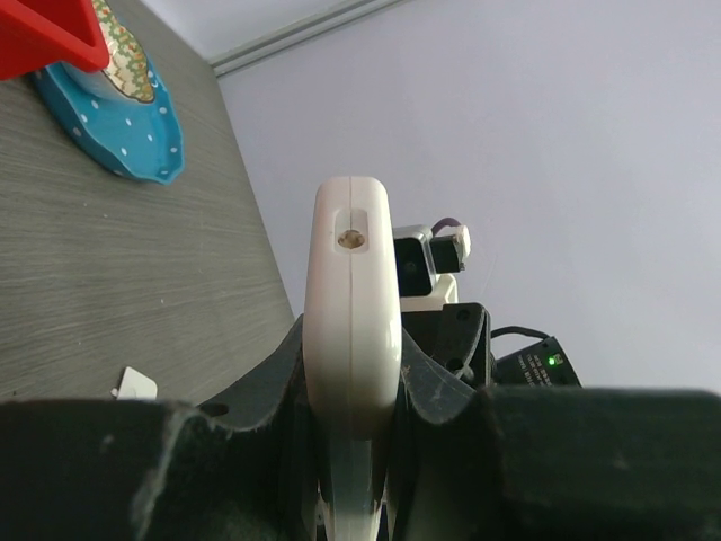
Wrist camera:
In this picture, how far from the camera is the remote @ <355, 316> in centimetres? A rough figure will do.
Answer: 8
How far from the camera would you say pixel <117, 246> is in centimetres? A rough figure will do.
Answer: 38
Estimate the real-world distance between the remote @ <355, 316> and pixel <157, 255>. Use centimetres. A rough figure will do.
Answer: 40
